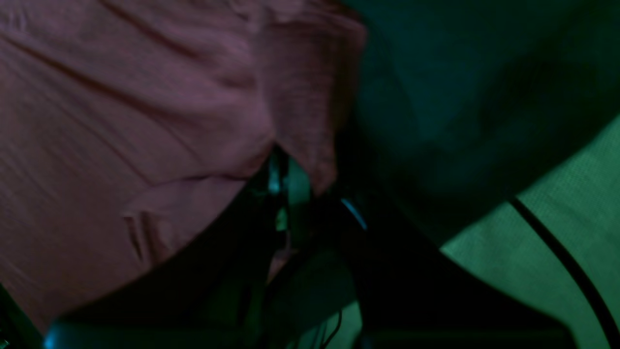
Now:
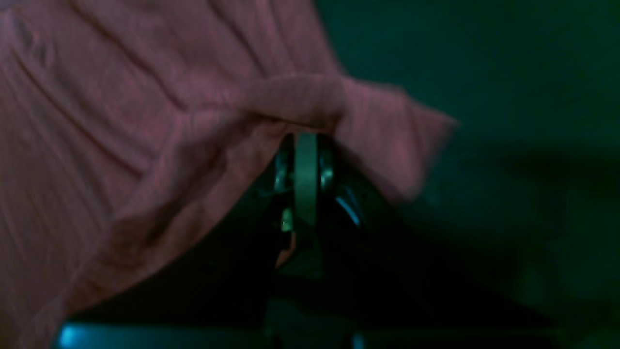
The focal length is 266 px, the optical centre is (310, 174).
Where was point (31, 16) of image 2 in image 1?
out of view
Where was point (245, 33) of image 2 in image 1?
out of view
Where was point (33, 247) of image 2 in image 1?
[65, 189]
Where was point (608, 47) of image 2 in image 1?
out of view
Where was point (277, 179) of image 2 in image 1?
on the gripper
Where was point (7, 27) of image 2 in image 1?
out of view
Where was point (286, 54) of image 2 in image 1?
out of view
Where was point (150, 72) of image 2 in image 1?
out of view
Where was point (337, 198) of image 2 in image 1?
on the gripper
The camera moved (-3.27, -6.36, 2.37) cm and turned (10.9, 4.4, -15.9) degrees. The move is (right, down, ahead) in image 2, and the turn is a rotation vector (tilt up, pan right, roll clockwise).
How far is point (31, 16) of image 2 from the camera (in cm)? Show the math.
Same point in image 1: out of view, so can't triangulate
Depth by eye ≈ 17.9 cm
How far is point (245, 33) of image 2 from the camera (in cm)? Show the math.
Same point in image 1: out of view, so can't triangulate
Depth by eye ≈ 13.9 cm
